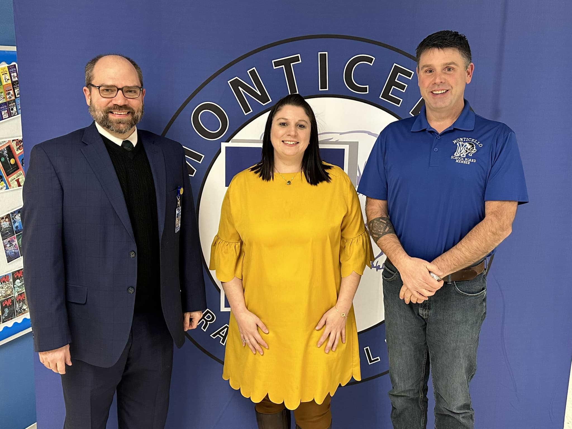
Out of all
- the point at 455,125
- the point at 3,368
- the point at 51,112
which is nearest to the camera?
the point at 455,125

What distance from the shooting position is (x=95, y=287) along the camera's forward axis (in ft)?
5.06

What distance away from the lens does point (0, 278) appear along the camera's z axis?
8.12ft

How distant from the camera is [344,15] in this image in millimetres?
2094

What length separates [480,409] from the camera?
2.43 meters

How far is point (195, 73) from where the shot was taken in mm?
2096

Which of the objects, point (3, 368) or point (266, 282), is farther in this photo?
point (3, 368)

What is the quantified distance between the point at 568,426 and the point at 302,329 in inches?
86.7

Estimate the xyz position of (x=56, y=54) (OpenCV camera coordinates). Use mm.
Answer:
(-1082, -756, 2027)

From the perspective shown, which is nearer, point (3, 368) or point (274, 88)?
point (274, 88)

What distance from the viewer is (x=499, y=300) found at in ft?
7.67

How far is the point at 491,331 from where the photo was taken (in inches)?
92.7

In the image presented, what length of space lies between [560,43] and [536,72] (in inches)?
6.7

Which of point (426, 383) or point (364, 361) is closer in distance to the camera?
point (426, 383)

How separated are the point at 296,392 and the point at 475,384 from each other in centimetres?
127

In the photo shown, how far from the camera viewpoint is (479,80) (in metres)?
2.18

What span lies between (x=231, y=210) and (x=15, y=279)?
5.55 feet

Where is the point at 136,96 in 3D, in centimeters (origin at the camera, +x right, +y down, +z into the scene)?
(-55, -44, 159)

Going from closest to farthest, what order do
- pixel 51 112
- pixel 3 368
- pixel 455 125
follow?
pixel 455 125, pixel 51 112, pixel 3 368

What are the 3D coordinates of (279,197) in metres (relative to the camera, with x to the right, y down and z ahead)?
(-0.02, -0.07, 1.65)

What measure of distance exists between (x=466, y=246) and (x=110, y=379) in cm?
141

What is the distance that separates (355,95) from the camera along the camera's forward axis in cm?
216

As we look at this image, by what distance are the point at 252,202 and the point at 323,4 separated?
1102mm
